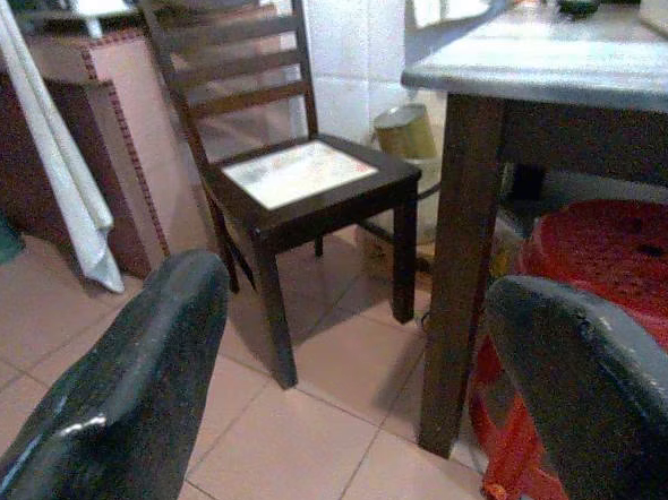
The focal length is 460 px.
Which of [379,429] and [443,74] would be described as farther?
[379,429]

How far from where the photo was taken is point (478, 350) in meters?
0.84

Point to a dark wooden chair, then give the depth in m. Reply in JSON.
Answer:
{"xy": [300, 186], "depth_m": 0.906}

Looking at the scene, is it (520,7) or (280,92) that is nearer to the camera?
(520,7)

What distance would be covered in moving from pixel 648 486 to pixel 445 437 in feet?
2.75

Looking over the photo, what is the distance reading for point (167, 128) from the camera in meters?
1.06

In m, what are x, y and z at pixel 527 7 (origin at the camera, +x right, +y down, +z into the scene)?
(0.333, -0.419, 0.786)

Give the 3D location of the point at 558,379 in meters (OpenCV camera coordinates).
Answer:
(0.039, 0.022, 0.078)

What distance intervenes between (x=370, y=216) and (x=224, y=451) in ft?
1.80

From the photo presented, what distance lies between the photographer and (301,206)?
2.766 ft

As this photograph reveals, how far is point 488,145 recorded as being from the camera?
1.596 ft

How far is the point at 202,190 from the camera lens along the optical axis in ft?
3.91

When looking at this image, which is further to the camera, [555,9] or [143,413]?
[555,9]

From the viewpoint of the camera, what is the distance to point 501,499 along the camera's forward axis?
758mm

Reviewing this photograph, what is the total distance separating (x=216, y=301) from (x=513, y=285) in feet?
0.20

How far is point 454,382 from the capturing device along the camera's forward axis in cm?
72.7

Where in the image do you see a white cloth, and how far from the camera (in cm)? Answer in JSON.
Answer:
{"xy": [50, 163], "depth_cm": 106.5}

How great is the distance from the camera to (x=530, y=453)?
673 mm

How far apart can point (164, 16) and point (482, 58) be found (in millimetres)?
772
